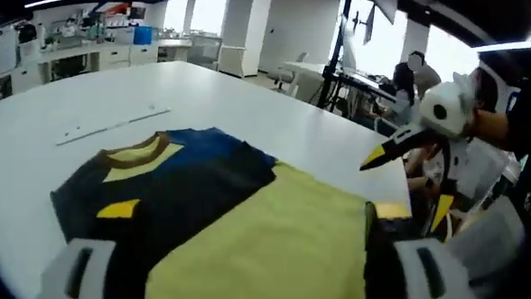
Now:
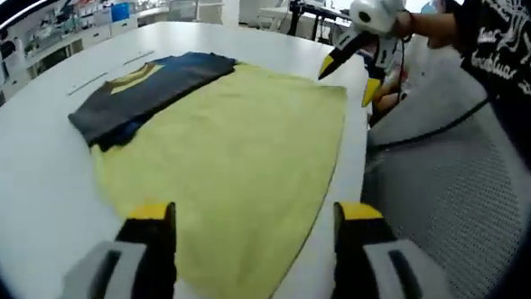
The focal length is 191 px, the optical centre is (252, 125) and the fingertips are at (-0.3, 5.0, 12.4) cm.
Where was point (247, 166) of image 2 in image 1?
out of view
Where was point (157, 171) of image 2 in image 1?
out of view
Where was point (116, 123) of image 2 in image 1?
[115, 252]
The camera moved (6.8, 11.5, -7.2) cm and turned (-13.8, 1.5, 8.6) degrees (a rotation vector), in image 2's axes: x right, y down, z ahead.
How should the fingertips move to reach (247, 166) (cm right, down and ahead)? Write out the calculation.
Same point in image 1: out of view, so can't triangulate
Depth by eye: about 19.1 cm
Right of the camera = (x - centre x) * depth / focal length = (247 - 252) * 19.1 / 191 = -0.5 cm
Down from the camera = (y - centre y) * depth / focal length = (166 - 125) * 19.1 / 191 = 4.1 cm
From the fingertips = (right, down, depth) - fingertips = (-0.5, 4.1, 19.1) - (-0.3, 5.0, 12.4) = (-0.2, -0.9, 6.7) cm
Between the fingers? no
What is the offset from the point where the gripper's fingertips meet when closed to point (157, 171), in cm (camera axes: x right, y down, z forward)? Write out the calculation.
Same point in image 1: out of view, so can't triangulate
Depth by eye: about 17.4 cm
Right of the camera: about -9.7 cm
Down from the camera: about 4.7 cm
From the fingertips = (right, down, depth) - fingertips = (-9.7, 4.7, 17.4) - (-0.3, 5.0, 12.4) = (-9.4, -0.3, 5.0) cm
Between the fingers? no
